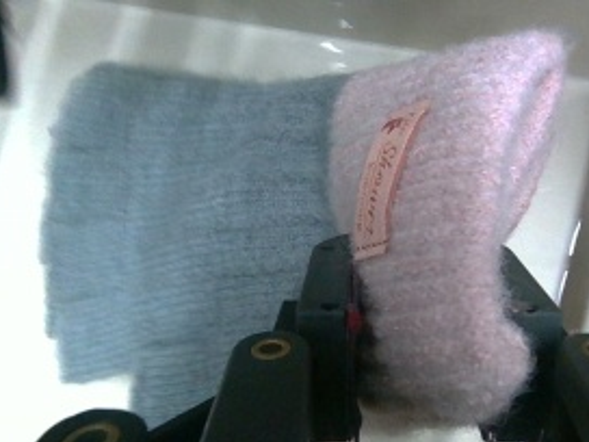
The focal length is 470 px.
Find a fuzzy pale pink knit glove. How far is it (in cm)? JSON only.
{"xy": [449, 358], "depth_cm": 7.6}
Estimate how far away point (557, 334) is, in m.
0.075
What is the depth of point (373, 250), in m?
0.086
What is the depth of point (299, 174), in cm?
12.1
